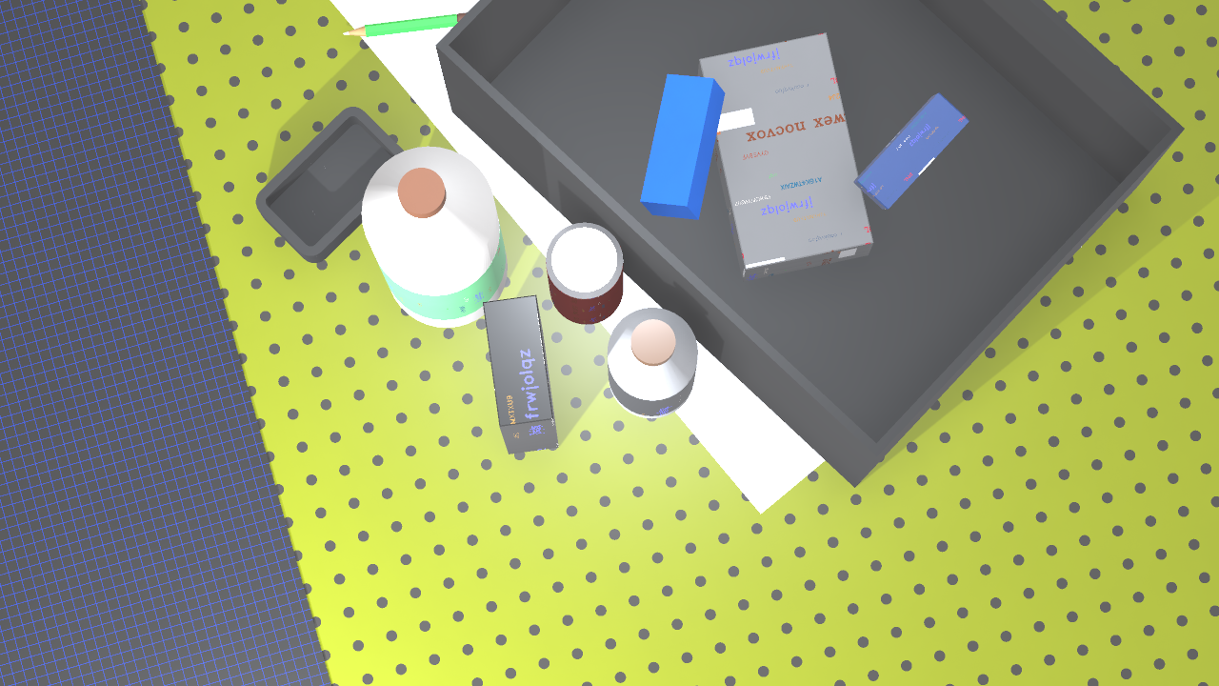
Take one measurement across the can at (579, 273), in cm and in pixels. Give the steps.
Real size ≈ 5.1 cm
Edges: (548, 275), (622, 271)
Size in the image = √((622 − 548)² + (275 − 271)²) = 74 px
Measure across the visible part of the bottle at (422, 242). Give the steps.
Real size ≈ 8.4 cm
Edges: (378, 263), (495, 210)
Size in the image = √((495 − 378)² + (263 − 210)²) = 128 px
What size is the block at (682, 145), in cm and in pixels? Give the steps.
Real size ≈ 10.1 cm
Edges: (668, 216), (697, 77)
Size in the image = √((697 − 668)² + (216 − 77)²) = 142 px
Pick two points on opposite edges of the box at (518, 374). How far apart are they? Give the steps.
Real size ≈ 3.7 cm
Edges: (493, 378), (548, 371)
Size in the image = √((548 − 493)² + (378 − 371)²) = 55 px
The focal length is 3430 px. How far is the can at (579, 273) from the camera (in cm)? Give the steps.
Distance from the camera = focal length × real size ÷ size in the image = 3430 × 5.1 ÷ 74 = 236.4 cm
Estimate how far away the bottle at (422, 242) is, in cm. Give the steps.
Distance from the camera = focal length × real size ÷ size in the image = 3430 × 8.4 ÷ 128 = 225.1 cm
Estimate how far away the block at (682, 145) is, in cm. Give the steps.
Distance from the camera = focal length × real size ÷ size in the image = 3430 × 10.1 ÷ 142 = 244.0 cm
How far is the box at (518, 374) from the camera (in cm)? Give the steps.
Distance from the camera = focal length × real size ÷ size in the image = 3430 × 3.7 ÷ 55 = 230.7 cm
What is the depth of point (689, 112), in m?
2.411
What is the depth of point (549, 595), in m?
2.452
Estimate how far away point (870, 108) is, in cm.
249.6
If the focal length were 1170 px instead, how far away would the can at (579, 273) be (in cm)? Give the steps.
Distance from the camera = focal length × real size ÷ size in the image = 1170 × 5.1 ÷ 74 = 80.6 cm
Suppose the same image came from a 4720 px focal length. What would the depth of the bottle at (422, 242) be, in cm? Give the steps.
Distance from the camera = focal length × real size ÷ size in the image = 4720 × 8.4 ÷ 128 = 309.8 cm
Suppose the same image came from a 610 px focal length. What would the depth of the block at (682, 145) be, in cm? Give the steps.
Distance from the camera = focal length × real size ÷ size in the image = 610 × 10.1 ÷ 142 = 43.4 cm
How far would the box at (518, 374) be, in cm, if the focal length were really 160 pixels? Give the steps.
Distance from the camera = focal length × real size ÷ size in the image = 160 × 3.7 ÷ 55 = 10.8 cm
